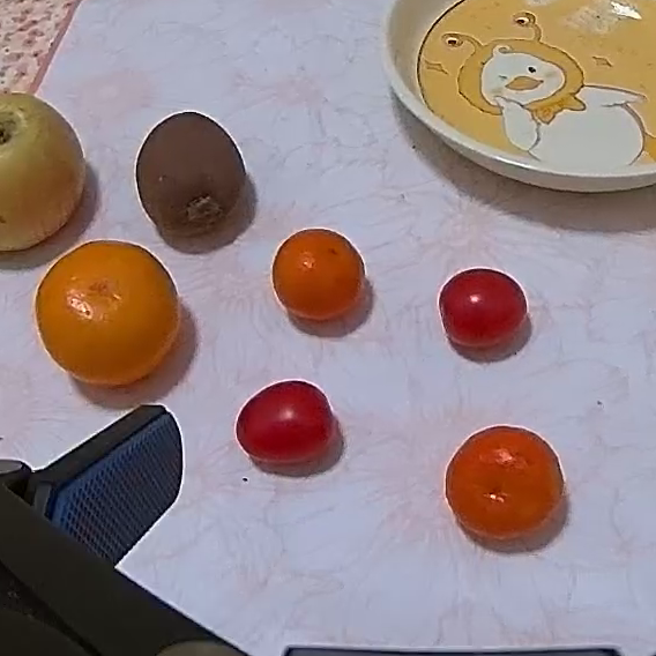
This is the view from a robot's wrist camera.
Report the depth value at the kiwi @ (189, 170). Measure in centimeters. about 36.0cm
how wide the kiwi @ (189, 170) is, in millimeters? about 48mm
